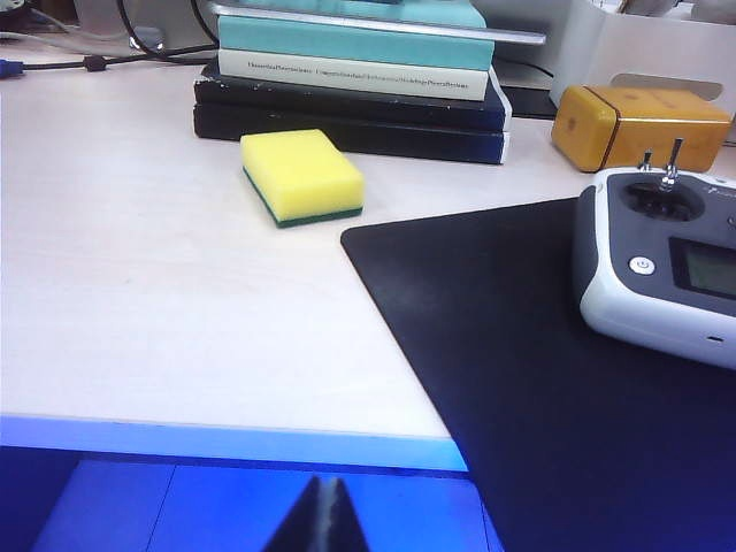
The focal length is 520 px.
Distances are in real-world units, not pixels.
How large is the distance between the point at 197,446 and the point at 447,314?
0.157m

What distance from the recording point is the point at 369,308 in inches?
12.63

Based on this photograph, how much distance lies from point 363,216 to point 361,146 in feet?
0.392

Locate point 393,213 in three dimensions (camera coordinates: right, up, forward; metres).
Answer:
(0.013, 0.051, 0.416)

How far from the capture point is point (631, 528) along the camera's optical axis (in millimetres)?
221

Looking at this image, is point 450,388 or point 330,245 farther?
point 330,245

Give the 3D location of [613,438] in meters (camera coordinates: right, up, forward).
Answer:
(0.115, -0.079, 0.256)

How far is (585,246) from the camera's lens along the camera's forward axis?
32.2cm

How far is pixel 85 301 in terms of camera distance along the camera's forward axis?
0.305m

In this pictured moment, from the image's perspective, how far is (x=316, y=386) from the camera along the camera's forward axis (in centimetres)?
26.9

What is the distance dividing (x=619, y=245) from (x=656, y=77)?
13.41 inches

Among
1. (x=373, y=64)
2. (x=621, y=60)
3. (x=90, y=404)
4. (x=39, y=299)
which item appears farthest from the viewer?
(x=621, y=60)

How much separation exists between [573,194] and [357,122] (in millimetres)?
208

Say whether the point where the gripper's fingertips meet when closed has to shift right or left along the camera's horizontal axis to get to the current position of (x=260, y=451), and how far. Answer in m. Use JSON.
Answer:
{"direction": "left", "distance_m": 0.047}

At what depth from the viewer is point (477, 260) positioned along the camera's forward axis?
0.367 m

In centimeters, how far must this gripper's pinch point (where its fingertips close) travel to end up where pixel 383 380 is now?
18.3

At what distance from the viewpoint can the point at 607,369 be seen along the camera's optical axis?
29.2cm

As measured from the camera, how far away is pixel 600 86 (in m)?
0.527

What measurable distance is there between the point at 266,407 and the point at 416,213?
0.217 m

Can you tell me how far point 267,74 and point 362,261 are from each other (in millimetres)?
246

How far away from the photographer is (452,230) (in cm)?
39.6

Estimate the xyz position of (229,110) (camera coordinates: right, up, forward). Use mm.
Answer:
(-137, 154, 485)

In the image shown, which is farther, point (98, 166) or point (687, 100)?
point (687, 100)

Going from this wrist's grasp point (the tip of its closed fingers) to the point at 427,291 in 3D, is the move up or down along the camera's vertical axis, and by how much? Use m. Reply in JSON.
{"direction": "up", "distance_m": 0.029}

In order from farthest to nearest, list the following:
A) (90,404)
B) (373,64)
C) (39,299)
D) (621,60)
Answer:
(621,60)
(373,64)
(39,299)
(90,404)

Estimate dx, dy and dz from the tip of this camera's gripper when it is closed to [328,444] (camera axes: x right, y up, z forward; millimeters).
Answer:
(-14, -42, 154)

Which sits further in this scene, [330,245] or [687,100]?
[687,100]
